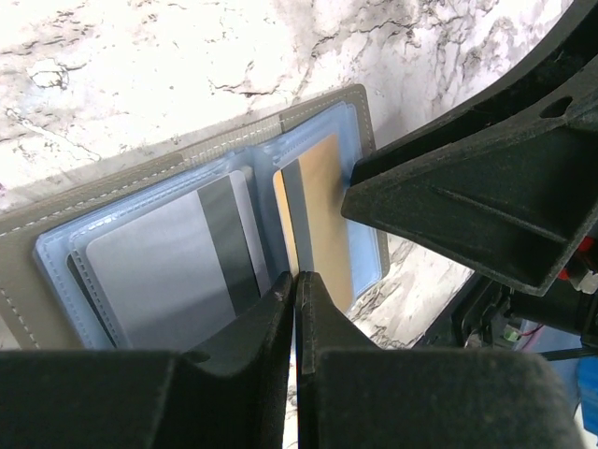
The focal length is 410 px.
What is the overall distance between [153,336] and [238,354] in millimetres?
61

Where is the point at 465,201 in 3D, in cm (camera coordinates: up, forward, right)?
(0.8, 14.1, 5.9)

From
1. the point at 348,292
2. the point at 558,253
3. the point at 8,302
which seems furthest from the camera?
the point at 348,292

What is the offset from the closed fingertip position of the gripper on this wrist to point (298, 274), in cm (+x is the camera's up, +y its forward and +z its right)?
(0.1, 0.4, 0.0)

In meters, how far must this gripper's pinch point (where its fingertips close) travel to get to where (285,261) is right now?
0.008

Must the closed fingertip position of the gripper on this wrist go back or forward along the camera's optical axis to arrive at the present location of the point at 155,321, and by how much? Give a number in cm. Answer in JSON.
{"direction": "back", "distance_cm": 2.5}

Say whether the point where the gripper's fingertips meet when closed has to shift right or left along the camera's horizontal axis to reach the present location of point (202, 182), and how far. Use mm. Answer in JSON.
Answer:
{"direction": "left", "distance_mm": 30}

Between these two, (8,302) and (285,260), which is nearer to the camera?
(8,302)

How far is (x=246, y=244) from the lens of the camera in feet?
0.466

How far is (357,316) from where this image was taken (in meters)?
0.220

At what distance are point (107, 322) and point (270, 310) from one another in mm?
49

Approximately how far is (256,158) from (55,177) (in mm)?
61

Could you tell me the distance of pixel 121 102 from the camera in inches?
4.79

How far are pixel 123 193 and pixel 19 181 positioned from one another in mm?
26

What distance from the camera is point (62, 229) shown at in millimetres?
110

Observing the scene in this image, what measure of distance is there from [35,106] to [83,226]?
3.3 centimetres

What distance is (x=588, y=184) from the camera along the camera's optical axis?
0.408 ft

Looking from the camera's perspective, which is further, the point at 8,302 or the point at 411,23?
the point at 411,23

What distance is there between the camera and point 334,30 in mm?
173

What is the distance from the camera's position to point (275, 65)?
156mm

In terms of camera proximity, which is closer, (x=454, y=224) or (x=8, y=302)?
(x=8, y=302)

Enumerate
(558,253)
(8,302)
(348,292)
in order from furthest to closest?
(348,292) → (558,253) → (8,302)

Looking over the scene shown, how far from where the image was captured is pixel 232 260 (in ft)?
0.455

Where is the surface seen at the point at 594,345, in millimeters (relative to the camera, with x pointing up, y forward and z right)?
(-91, 289, 221)

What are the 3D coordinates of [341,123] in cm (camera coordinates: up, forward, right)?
(4.4, 17.8, 1.9)

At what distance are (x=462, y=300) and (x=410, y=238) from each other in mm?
184

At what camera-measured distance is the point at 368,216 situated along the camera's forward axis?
158 mm
